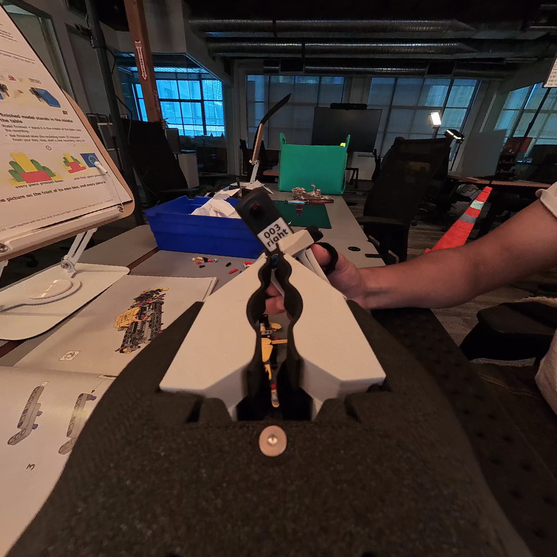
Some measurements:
Does the camera see the surface at (506,217) from a shorter distance than the blue bin at (195,229)? (yes/no)
no
what depth is the surface at (460,410) at
I need it in inches.
The camera sees the surface at (460,410) at a depth of 9.3 in.
How far apart, point to point, are the surface at (479,347) and the blue bin at (195,229), in inches?
The actual distance between the surface at (479,347) and the blue bin at (195,229) is close to 27.2 in.
